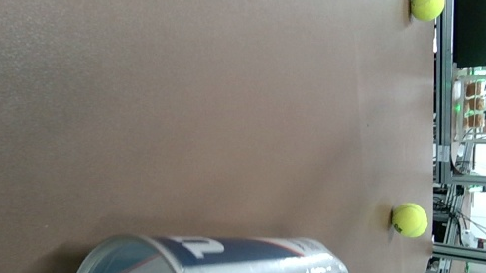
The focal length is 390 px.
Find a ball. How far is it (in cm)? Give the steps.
Position in the image: (427, 1)
Edge pixels: (411, 3), (444, 3)
Size in the image = 444 - 411 = 33 px
Real size ~ 6.5 cm
Depth = focal length * real size / size in the image = 390 * 6.5 / 33 = 76.8 cm
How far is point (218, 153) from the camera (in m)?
0.27
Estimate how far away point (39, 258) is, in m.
0.16
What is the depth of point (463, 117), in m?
1.93
